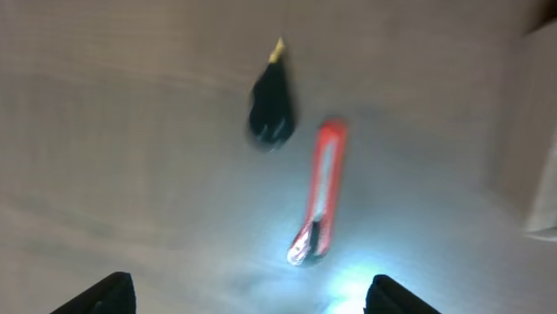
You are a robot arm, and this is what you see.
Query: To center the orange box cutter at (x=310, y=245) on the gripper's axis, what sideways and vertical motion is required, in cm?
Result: 6.5 right, 15.3 down
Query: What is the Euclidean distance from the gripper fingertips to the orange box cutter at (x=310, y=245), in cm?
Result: 27.2
